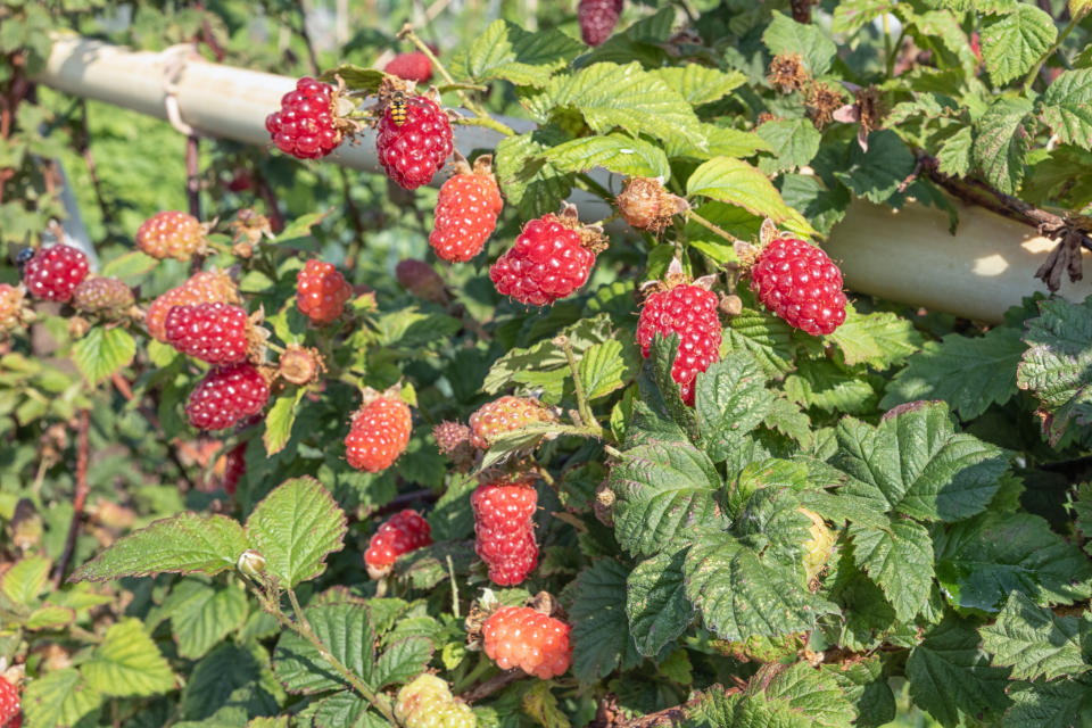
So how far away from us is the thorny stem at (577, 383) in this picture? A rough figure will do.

The distance from the camera to the thorny stem at (577, 383) is 39 cm.

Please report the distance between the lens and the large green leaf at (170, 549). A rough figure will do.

The camera is separated from the large green leaf at (170, 549) by 41 cm.

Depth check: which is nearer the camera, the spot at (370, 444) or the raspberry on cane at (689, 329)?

Out of the spot at (370, 444) and the raspberry on cane at (689, 329), closest to the camera is the raspberry on cane at (689, 329).

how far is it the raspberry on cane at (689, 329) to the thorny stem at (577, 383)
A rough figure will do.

Taking depth into account, the raspberry on cane at (689, 329) and the thorny stem at (577, 383) are 3 cm apart.

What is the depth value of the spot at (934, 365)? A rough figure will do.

From the viewpoint of this photo, the spot at (934, 365) is 42 cm away.

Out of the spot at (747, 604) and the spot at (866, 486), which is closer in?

Measured from the camera, the closer of the spot at (747, 604) and the spot at (866, 486) is the spot at (747, 604).

